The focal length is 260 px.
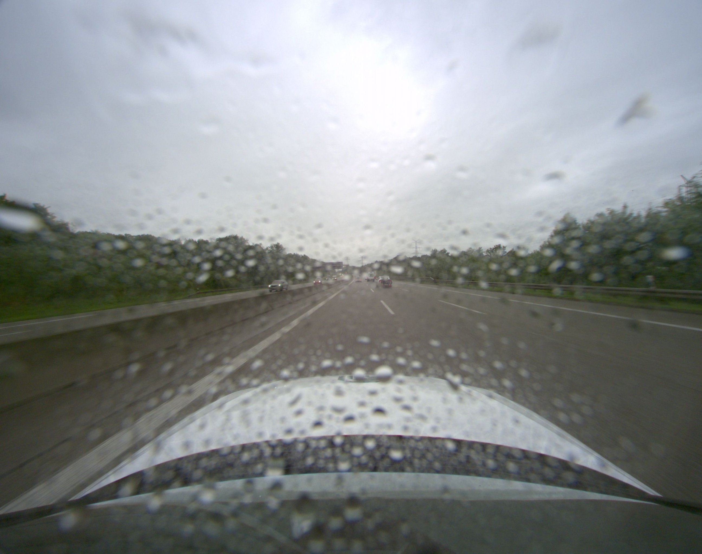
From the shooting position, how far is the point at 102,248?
37.0 m

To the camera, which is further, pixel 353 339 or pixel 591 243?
pixel 591 243

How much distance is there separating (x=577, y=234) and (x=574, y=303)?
39.8 feet

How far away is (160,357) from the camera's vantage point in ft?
17.8

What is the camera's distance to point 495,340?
603cm

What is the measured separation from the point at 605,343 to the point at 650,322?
156 inches

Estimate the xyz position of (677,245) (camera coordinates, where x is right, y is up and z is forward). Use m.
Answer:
(18.12, 1.69, 14.79)

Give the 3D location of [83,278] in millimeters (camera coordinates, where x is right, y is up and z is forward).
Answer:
(-26292, -276, 25351)

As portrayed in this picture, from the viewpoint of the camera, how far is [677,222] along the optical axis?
14714mm

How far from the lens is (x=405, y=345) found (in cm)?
570

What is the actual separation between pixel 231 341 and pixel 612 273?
23370mm

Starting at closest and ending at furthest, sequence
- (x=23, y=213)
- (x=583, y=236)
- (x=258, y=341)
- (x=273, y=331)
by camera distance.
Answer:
(x=258, y=341), (x=273, y=331), (x=583, y=236), (x=23, y=213)

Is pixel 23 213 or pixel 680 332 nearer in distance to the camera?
pixel 680 332

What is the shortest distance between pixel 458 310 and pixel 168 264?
4645 centimetres

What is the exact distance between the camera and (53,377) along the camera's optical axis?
378cm

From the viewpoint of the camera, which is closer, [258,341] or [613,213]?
[258,341]

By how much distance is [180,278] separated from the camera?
4064 centimetres

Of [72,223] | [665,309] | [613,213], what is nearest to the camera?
[665,309]

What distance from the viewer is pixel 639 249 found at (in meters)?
16.8

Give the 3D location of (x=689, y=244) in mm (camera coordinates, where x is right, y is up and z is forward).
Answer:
(17403, 1616, 13717)

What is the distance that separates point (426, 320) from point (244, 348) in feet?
18.5

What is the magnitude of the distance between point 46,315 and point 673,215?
4052 cm

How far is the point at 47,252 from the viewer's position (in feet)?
81.3
